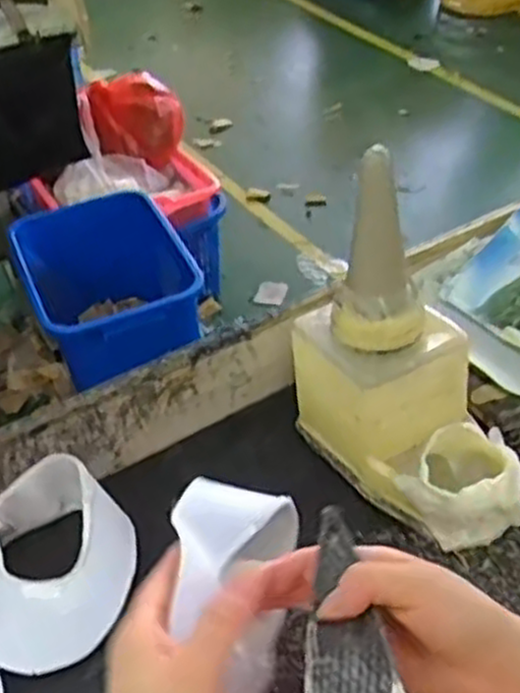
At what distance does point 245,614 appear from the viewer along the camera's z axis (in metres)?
0.330

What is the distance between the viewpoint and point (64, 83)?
152.0cm

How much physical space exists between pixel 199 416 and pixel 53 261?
107.4cm

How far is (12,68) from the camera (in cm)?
145.3

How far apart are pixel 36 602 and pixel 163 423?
199 millimetres

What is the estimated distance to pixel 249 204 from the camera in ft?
7.843

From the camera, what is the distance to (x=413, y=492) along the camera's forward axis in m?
0.581

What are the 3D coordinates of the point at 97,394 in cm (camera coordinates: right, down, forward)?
(-13.4, 4.2, 64.0)

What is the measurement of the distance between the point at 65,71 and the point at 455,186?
5.185ft

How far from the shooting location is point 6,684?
532 millimetres

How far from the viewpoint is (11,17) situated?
4.941ft

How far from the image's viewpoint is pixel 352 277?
0.601 m

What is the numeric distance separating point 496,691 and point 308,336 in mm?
339

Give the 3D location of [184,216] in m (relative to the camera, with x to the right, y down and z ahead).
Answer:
(-0.172, -0.283, 1.856)

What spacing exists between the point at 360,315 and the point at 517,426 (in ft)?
0.581

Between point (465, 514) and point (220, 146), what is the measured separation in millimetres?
2264

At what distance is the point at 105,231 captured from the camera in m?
1.664

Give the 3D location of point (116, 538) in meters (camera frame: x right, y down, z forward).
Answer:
(-0.114, 0.154, 0.600)

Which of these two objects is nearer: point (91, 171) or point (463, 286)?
point (463, 286)
